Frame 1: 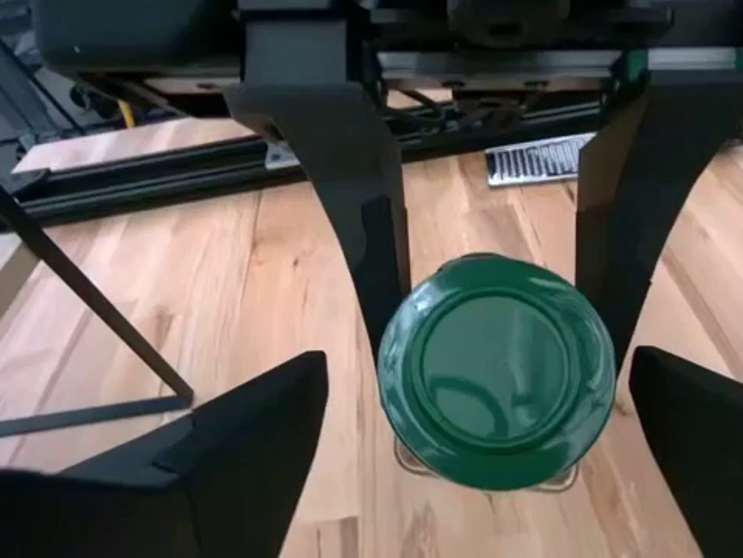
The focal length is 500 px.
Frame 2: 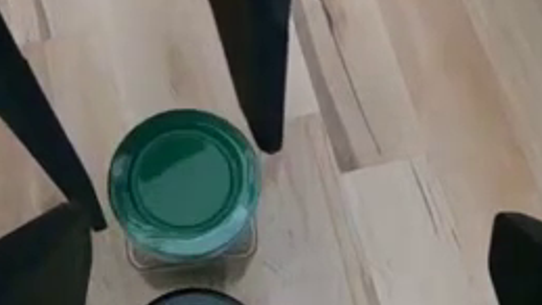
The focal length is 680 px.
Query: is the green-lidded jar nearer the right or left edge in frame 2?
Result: Left
